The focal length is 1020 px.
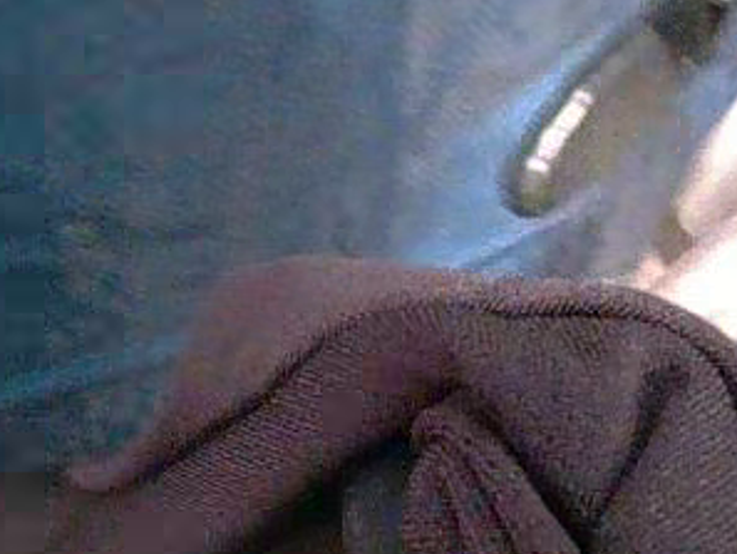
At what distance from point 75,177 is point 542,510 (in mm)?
213

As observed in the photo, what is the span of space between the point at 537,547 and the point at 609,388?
0.01 m

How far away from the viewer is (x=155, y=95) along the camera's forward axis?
24.8 centimetres

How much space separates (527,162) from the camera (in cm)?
26.9

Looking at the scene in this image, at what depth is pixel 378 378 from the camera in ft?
0.26

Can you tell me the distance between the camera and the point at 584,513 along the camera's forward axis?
6.7 cm

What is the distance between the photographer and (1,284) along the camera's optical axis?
0.28 m

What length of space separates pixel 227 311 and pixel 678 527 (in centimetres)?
5.7

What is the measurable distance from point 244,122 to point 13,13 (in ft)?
0.24

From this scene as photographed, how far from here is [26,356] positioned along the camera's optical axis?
1.008ft

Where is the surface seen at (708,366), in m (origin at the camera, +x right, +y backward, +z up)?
(0.024, -0.069, -0.006)

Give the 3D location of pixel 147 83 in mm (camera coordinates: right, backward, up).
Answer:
(-51, -245, 45)

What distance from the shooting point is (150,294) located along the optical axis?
0.31m

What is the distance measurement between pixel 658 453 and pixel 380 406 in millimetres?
24

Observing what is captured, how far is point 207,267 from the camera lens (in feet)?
1.03

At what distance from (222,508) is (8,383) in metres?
0.24

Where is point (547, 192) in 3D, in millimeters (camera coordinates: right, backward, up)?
(48, -269, 22)

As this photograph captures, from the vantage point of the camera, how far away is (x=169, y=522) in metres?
0.10
